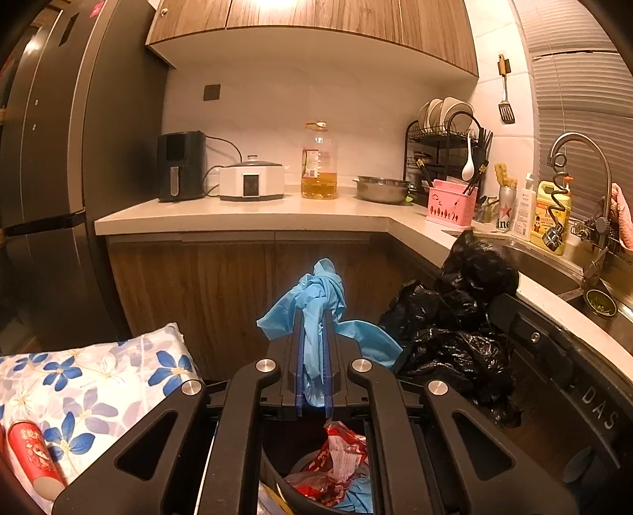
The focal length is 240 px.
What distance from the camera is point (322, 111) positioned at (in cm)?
107.1

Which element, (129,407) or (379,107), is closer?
(129,407)

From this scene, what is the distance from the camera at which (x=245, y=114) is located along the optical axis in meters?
1.022

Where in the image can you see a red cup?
(36,456)

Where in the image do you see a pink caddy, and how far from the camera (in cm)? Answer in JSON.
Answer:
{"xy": [451, 204], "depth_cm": 64.3}

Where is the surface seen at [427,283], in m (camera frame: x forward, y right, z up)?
(0.543, 0.272, -0.057)

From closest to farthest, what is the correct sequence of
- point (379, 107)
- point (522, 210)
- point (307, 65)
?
point (522, 210) → point (307, 65) → point (379, 107)

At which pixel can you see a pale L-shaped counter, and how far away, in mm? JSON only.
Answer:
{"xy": [245, 216], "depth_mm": 658}

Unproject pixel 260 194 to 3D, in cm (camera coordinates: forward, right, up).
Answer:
(87.3, -20.0, 24.0)

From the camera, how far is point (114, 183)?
663 millimetres

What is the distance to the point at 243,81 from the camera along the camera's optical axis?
95.7cm

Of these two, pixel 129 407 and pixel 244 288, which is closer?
pixel 129 407

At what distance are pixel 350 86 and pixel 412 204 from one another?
0.704m

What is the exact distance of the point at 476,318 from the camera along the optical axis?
10.9cm

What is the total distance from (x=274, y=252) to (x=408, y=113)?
109.1 cm

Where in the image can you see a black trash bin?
[277,481]

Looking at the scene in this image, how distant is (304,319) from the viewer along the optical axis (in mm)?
110

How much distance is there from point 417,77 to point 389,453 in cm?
151.4

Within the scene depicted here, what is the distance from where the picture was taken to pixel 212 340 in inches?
31.45

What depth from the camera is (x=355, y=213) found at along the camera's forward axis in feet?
2.353

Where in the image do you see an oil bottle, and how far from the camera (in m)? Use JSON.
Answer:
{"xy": [319, 163], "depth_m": 0.963}

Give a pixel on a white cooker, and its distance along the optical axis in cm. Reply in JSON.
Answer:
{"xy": [251, 180], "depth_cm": 84.8}

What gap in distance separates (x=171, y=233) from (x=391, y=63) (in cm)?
123.2
